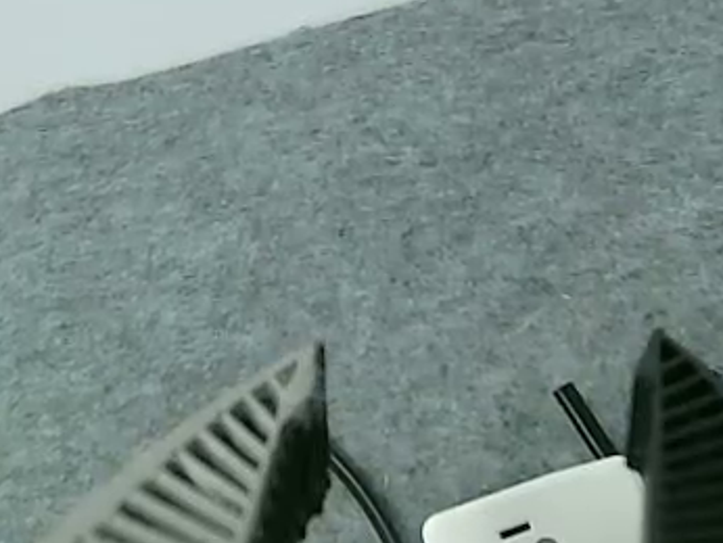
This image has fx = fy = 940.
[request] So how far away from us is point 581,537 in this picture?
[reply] 20.4 cm
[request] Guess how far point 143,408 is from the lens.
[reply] 28.7 cm
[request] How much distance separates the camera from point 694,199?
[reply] 29.1 cm
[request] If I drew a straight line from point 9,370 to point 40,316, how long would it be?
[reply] 2.2 cm
